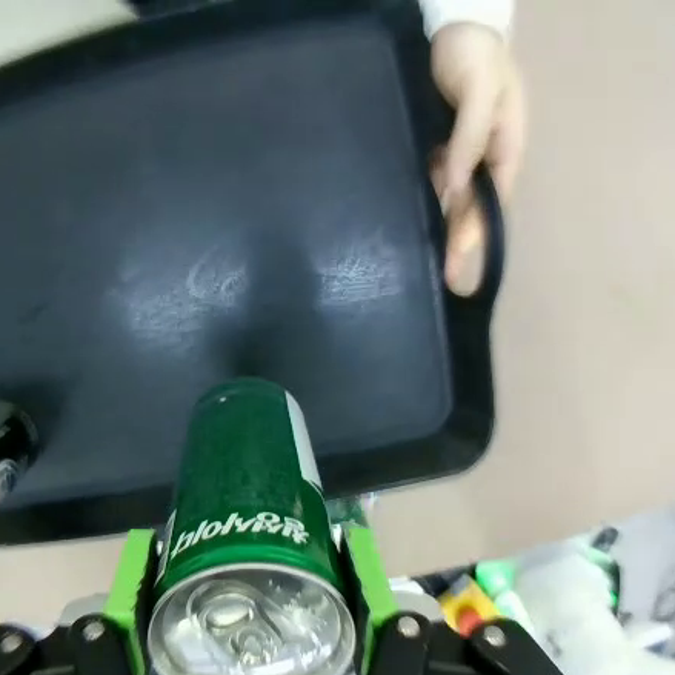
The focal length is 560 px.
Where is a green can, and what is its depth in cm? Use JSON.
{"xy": [251, 623], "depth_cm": 11.5}
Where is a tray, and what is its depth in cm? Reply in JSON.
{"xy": [162, 208], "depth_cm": 31.5}
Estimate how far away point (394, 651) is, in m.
0.092
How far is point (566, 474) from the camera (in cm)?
54.8
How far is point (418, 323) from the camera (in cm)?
33.0
